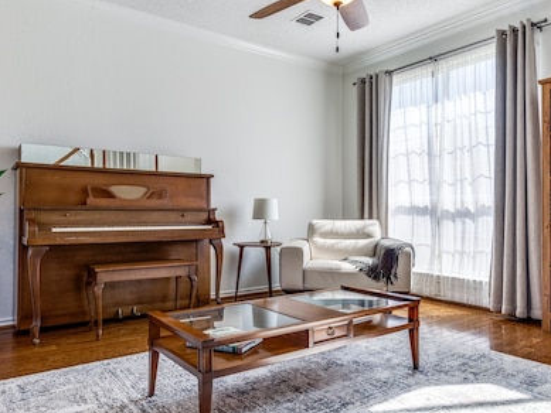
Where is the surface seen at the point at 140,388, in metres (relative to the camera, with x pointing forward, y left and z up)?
(2.32, 0.69, -0.93)

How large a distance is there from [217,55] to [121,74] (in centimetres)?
105

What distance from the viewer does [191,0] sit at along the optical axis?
154 inches

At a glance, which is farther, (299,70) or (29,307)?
(299,70)

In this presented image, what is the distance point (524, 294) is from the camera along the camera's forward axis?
360 centimetres

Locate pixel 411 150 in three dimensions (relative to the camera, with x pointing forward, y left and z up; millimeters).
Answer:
(4792, -1480, 606)

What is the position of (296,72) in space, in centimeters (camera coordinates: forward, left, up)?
(538, -26, 161)

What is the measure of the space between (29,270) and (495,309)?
3765 millimetres

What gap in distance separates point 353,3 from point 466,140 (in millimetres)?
1987

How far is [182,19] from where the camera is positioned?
4.32 metres

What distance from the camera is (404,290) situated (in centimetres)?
392

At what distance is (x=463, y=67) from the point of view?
4.30 meters

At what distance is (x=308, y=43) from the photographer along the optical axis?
489cm

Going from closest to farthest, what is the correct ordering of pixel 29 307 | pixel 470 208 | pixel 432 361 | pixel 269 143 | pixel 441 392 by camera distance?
pixel 441 392
pixel 432 361
pixel 29 307
pixel 470 208
pixel 269 143

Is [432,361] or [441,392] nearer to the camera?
[441,392]

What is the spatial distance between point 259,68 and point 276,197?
1.47m

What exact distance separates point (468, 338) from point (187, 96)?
3.37 m

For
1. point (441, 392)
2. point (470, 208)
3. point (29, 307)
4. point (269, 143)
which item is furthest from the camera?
point (269, 143)

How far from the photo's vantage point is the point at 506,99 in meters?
3.82

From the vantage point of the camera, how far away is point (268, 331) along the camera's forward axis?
192 centimetres

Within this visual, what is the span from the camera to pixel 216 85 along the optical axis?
187 inches

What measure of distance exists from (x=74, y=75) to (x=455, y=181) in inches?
143
